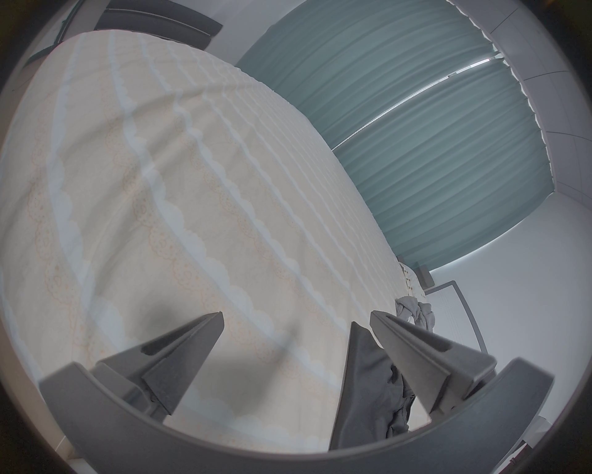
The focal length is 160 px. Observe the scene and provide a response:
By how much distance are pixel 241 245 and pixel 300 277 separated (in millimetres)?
83

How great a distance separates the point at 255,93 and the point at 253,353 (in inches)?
25.02

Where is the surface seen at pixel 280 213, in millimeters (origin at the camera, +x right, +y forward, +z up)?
(-20, 220, 34)

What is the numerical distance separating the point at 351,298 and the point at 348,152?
147.9 centimetres

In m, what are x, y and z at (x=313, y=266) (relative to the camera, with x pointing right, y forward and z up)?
(0.027, 0.224, -0.041)

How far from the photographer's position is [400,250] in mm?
1574

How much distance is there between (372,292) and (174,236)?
0.421 meters

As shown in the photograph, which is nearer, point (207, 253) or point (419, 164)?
point (207, 253)

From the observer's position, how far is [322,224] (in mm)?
314

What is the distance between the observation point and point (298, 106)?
132.5 centimetres

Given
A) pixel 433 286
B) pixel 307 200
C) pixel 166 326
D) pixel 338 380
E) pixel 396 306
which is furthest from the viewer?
pixel 433 286

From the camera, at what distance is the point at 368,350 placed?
21.4 cm

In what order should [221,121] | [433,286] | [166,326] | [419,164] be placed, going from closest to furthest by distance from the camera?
[166,326]
[221,121]
[419,164]
[433,286]

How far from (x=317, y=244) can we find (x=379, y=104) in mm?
1603

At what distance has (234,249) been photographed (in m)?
0.140

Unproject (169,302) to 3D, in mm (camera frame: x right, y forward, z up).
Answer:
(-79, 81, -41)

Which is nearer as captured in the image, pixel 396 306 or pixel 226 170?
pixel 226 170

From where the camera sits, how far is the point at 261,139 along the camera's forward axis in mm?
281

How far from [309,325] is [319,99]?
1.782m

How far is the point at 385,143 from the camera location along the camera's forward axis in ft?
3.936

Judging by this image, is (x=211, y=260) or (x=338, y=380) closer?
(x=211, y=260)

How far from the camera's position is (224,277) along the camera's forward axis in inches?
4.74

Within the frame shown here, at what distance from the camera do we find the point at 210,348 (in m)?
0.076
